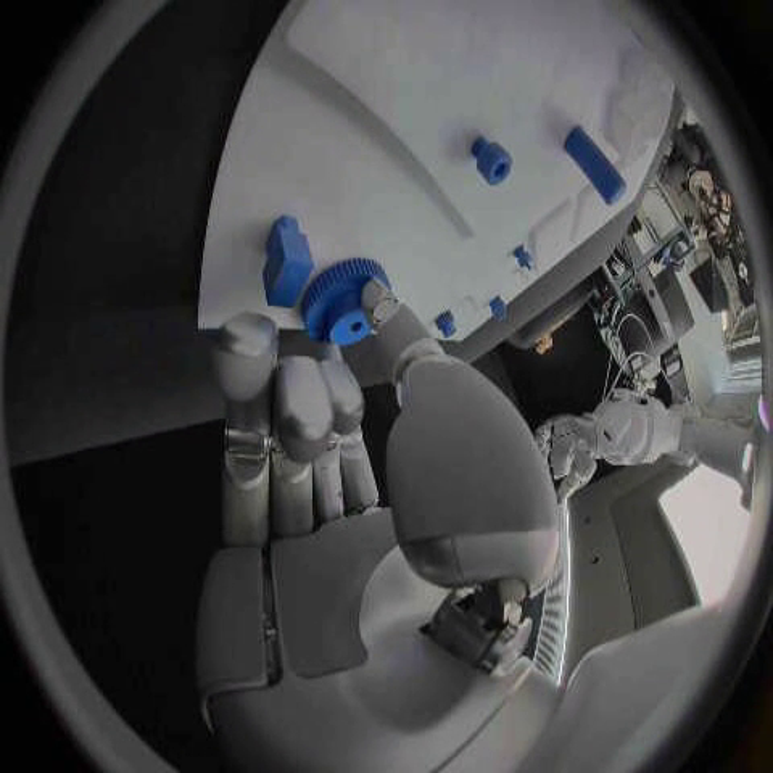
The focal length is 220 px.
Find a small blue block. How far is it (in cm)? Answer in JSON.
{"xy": [287, 260], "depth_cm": 6.5}
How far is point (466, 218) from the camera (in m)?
0.10
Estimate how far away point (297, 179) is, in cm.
6.4
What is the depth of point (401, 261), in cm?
13.5
